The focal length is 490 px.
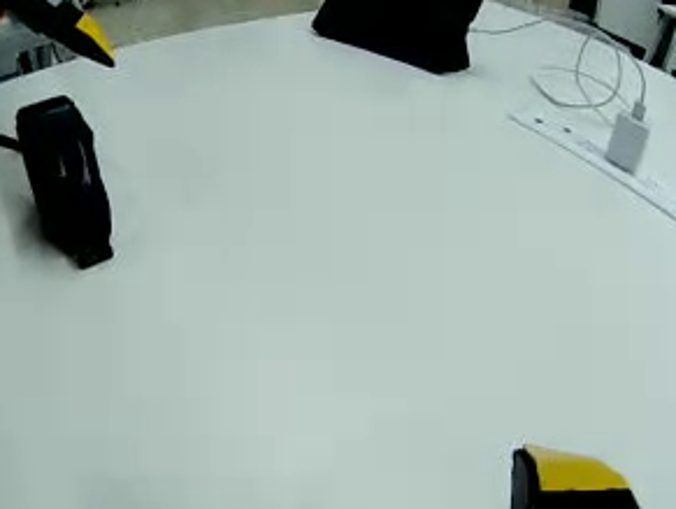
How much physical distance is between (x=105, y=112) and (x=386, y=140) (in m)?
0.280

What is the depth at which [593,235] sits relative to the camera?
14.07 inches

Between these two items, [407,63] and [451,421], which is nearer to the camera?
[451,421]

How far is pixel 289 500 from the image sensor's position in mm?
190

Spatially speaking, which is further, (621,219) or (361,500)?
(621,219)

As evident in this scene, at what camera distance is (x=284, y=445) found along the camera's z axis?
0.689 feet

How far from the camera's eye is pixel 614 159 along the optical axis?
17.44 inches

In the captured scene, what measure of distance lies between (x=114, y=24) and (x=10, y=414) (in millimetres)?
3592

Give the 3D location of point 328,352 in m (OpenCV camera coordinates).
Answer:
(-0.004, 0.050, 0.253)

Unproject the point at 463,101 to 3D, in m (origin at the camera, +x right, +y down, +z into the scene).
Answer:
(0.147, -0.165, 0.525)

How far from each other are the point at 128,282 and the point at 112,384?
0.242 feet

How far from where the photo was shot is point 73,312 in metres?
0.249

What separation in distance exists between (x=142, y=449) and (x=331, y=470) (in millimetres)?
84

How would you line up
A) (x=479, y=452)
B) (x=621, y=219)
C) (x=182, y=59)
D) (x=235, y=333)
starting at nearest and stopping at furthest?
(x=479, y=452) → (x=235, y=333) → (x=621, y=219) → (x=182, y=59)

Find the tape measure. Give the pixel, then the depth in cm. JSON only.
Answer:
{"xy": [61, 180], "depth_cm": 25.7}

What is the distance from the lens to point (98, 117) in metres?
0.435

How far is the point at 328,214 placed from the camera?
0.342 m

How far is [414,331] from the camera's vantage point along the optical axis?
0.270 metres
